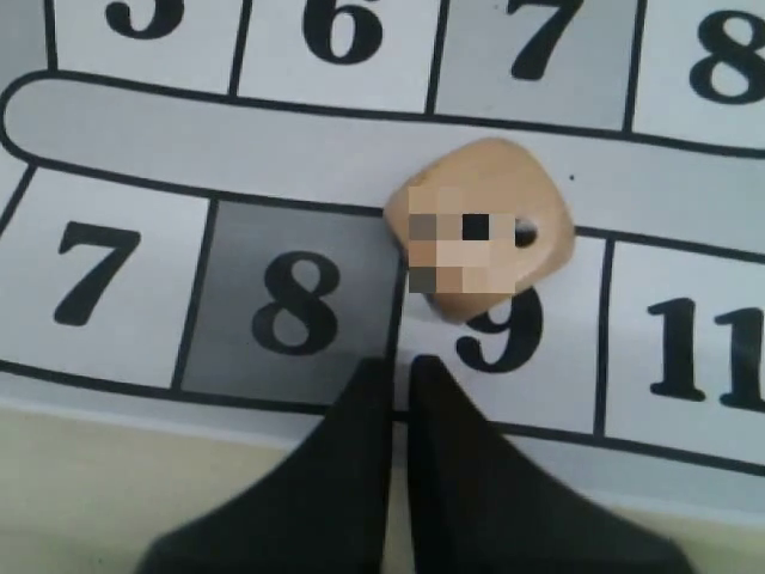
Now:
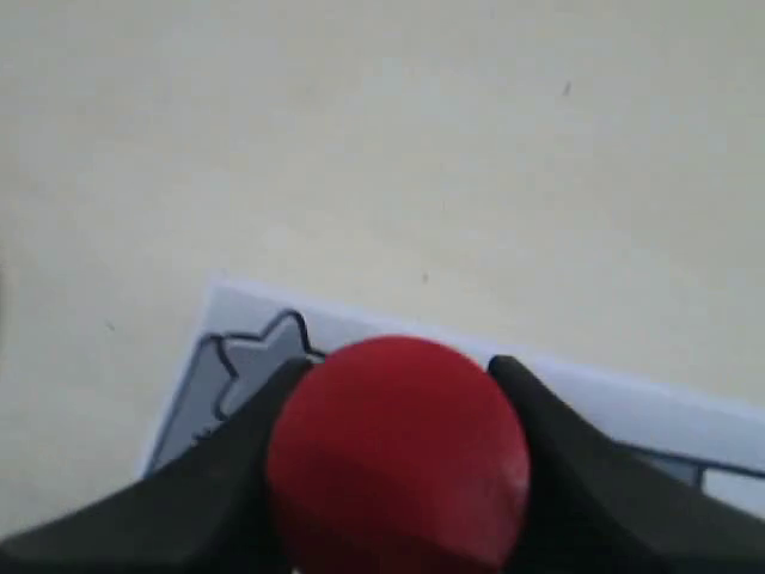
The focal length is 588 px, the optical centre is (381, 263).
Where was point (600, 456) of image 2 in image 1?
on the gripper
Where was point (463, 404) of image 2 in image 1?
moved
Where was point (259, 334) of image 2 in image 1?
out of view
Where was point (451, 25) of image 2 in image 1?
out of view
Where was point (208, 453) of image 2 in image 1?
on the gripper
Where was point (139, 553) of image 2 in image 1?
on the gripper
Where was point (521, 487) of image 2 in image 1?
on the gripper
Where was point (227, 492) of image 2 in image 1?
on the gripper
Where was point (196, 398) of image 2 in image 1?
out of view
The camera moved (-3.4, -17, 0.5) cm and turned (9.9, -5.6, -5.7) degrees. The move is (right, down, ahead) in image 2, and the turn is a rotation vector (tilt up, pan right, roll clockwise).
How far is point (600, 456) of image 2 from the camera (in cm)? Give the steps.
Same point in image 1: it moves with the camera, so can't triangulate
Depth: about 7.9 cm
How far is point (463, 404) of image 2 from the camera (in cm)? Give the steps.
Same point in image 1: it moved, so can't triangulate
Depth: about 8.3 cm
